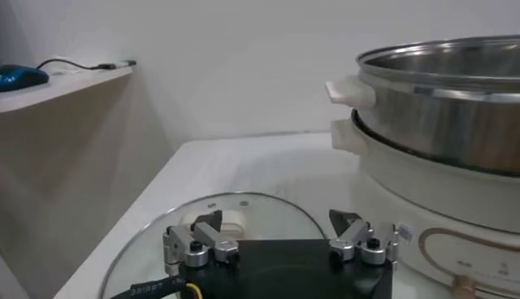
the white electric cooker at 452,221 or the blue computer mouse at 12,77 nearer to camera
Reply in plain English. The white electric cooker, I think.
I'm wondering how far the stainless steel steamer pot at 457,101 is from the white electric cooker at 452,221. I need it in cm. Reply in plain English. ~11.4cm
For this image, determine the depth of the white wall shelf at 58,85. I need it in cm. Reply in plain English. The white wall shelf at 58,85 sits about 46.1cm away.
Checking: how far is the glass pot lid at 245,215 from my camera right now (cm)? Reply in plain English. Maybe 41.4cm.
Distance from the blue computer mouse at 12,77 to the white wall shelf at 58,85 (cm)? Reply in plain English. 6.1cm
